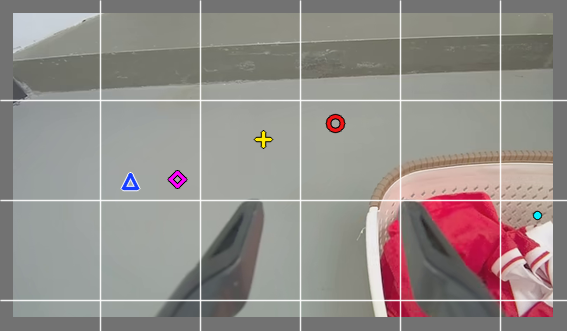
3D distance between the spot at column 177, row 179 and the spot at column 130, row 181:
7.6 centimetres.
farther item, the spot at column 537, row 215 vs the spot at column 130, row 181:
The spot at column 130, row 181.
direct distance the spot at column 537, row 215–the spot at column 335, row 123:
32.5 centimetres.
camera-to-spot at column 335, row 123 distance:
58.4 centimetres.
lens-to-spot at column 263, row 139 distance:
58.2 centimetres.
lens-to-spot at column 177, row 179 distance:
55.3 centimetres.
